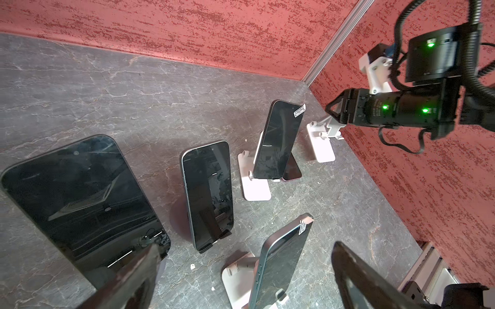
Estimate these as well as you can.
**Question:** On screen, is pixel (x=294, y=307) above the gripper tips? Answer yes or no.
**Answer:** No.

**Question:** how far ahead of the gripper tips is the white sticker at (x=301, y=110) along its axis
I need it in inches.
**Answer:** Approx. 10.1 in.

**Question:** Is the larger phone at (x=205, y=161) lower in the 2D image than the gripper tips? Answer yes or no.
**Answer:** No.

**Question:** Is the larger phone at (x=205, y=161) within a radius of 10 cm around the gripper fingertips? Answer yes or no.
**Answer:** No.

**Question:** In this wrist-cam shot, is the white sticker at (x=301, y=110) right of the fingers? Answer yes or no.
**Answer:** Yes.

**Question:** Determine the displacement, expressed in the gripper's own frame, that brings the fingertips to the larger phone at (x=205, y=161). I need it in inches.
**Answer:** 2.0 in to the left, 0.9 in down, 5.3 in forward.

